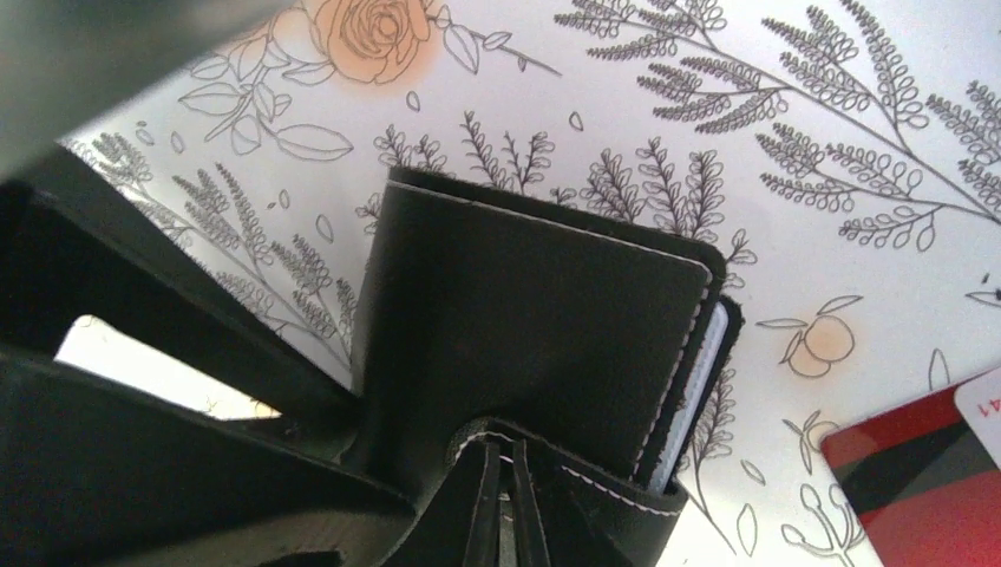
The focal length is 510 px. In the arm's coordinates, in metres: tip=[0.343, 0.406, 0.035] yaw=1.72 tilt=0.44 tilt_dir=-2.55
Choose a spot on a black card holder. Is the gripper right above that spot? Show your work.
Black card holder: at (518, 319)
Going straight down, the gripper lands at: (514, 465)
Gap right in the image ≈ 0.001 m
Gap up in the image ≈ 0.028 m
Image right, in the arm's axes = (cos(yaw), sin(yaw)) = (cos(1.72), sin(1.72)) = (-0.149, 0.989)
Image up, in the arm's axes = (-sin(yaw), cos(yaw)) = (-0.989, -0.149)
Move = gap right * image right + gap up * image up = 0.001 * (-0.149, 0.989) + 0.028 * (-0.989, -0.149) = (-0.028, -0.003) m
New position = tip + move = (0.343, 0.406) + (-0.028, -0.003) = (0.315, 0.403) m
Length of the move = sqrt((-0.028)^2 + (-0.003)^2) = 0.028 m
Lined up (within 0.02 m)? 0.028 >= 0.02, so no
